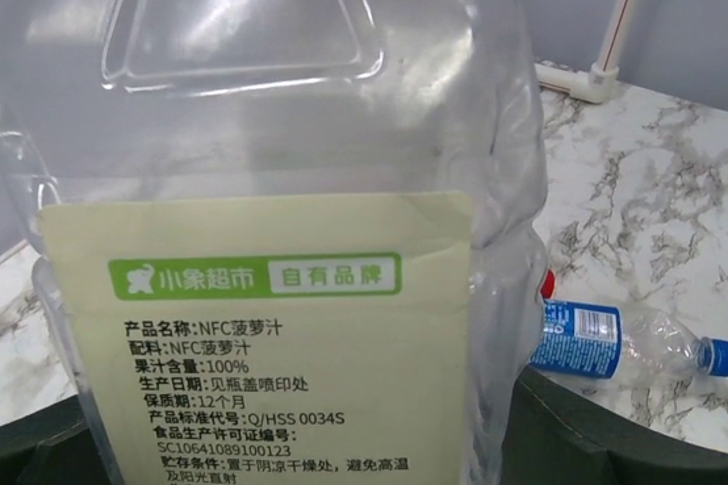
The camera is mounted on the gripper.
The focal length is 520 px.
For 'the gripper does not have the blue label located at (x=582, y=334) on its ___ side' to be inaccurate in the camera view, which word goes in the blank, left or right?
Right

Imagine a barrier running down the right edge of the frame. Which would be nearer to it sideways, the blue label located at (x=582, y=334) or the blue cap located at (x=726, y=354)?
The blue cap

